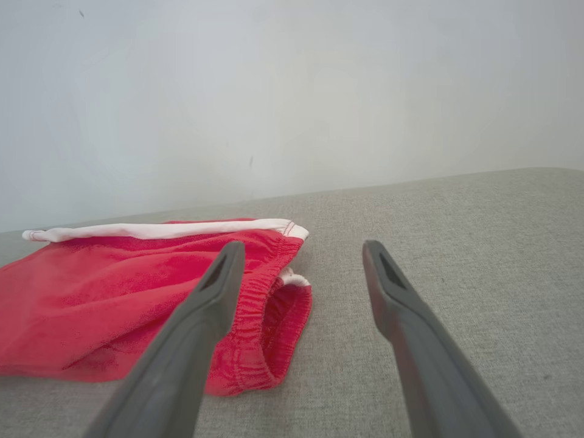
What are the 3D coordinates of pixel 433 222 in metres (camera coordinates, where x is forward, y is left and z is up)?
(0.253, -0.124, -0.004)

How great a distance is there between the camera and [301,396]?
0.15 metres

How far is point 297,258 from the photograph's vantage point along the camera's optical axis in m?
0.24

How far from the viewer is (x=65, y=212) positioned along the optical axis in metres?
0.59

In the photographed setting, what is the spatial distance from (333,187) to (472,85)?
25.4 cm

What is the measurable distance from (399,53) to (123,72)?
39.8cm

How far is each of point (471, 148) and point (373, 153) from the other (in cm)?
15.4

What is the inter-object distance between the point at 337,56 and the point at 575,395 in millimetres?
421

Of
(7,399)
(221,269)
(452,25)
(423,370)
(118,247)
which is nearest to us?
(423,370)

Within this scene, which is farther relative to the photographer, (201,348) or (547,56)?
(547,56)

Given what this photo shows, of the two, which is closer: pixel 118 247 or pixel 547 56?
pixel 118 247

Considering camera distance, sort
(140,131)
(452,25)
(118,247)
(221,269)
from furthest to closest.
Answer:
1. (140,131)
2. (452,25)
3. (118,247)
4. (221,269)

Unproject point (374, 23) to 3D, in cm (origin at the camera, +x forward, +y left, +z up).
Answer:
(37.8, -10.8, 25.8)

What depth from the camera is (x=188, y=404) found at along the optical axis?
6.5 centimetres

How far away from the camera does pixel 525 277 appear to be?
187 mm

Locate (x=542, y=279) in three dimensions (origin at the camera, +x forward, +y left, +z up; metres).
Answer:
(0.183, -0.166, -0.040)

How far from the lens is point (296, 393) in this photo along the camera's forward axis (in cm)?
15.2

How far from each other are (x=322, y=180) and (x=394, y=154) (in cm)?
12.5

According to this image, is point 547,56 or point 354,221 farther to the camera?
point 547,56

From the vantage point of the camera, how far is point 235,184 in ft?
1.72

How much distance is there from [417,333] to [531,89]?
49.8cm

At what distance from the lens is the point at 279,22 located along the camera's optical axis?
0.39 m

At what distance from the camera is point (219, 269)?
0.307 ft
